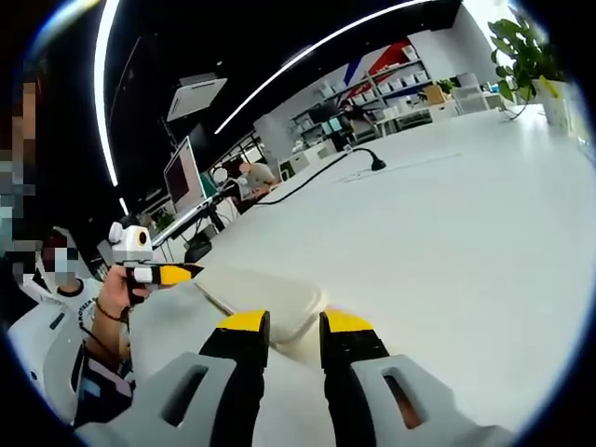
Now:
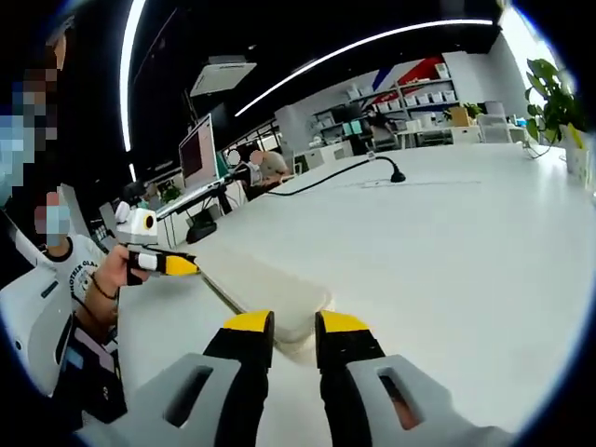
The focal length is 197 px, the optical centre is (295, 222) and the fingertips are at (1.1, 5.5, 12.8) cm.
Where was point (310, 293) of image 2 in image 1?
[304, 293]
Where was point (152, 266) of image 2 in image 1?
[148, 279]
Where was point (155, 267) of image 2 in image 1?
[150, 279]
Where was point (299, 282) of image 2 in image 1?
[297, 285]
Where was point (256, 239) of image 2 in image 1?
[251, 250]
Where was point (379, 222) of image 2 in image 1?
[364, 211]
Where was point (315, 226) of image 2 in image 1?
[303, 227]
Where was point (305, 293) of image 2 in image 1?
[301, 294]
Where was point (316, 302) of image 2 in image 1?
[307, 299]
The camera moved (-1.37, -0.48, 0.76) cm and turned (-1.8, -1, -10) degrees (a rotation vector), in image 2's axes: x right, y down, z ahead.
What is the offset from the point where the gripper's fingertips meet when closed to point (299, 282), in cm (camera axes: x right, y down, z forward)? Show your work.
In image 1: (297, 285)
Lens distortion: too large to triangulate
Estimated depth ≈ 17.0 cm
Right of the camera = (x − centre x) × depth / focal length = (299 − 295) × 17.0 / 197 = 0.3 cm
Down from the camera = (y − centre y) × depth / focal length = (282 − 222) × 17.0 / 197 = 5.2 cm
Offset = (right, down, depth) − fingertips = (0.3, 5.2, 17.0) − (1.1, 5.5, 12.8) = (-0.8, -0.3, 4.2) cm
Would the fingertips close on that exact spot? no
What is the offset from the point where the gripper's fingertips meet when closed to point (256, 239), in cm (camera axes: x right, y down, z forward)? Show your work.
In image 1: (251, 250)
Lens distortion: small
Without the rotation = (251, 250) rotated by (1.8, 1, 10) degrees = (251, 236)
Disparity in x = 251 − 256 = -5 px, too small to triangulate
Estimated depth ≈ 36.4 cm
Right of the camera ≈ -7.4 cm
Down from the camera ≈ 3.2 cm
Offset = (right, down, depth) − fingertips = (-7.4, 3.2, 36.4) − (1.1, 5.5, 12.8) = (-8.5, -2.3, 23.6) cm
Would the fingertips close on that exact spot? no
